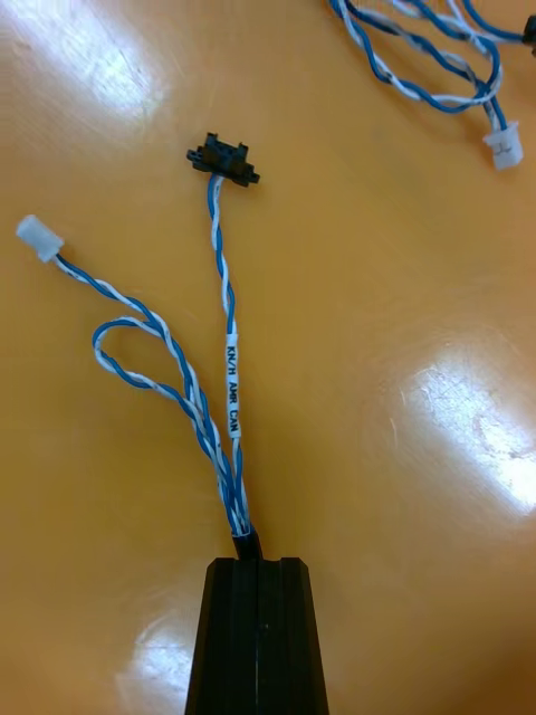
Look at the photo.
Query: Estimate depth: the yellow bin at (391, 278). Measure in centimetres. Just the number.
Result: 10.2
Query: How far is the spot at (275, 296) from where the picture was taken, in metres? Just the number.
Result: 0.102
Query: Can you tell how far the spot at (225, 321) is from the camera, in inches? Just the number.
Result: 4.0
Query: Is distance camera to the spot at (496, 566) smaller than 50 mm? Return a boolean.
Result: False
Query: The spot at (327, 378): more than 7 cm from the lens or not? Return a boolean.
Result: True
